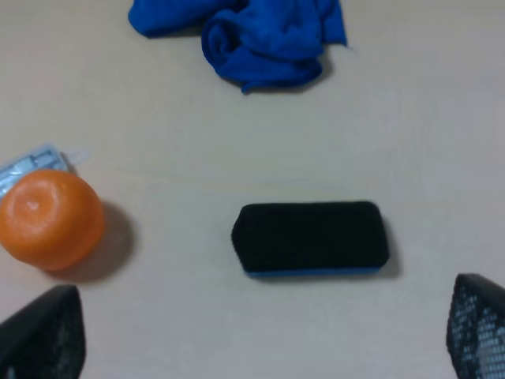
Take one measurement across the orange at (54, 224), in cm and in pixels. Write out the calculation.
True size: about 7.2 cm
Opposite edges: (15, 185), (85, 255)
Apparent size = sqrt((85 - 15)^2 + (255 - 185)^2) = 99 px
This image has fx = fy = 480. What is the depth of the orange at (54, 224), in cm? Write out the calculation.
Distance from the camera = focal length * true size / apparent size = 480 * 7.2 / 99 = 34.9 cm
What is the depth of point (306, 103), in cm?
46.2
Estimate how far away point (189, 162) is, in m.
0.431
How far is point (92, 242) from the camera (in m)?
0.365
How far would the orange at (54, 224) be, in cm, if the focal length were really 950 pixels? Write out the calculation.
Distance from the camera = focal length * true size / apparent size = 950 * 7.2 / 99 = 69.1 cm
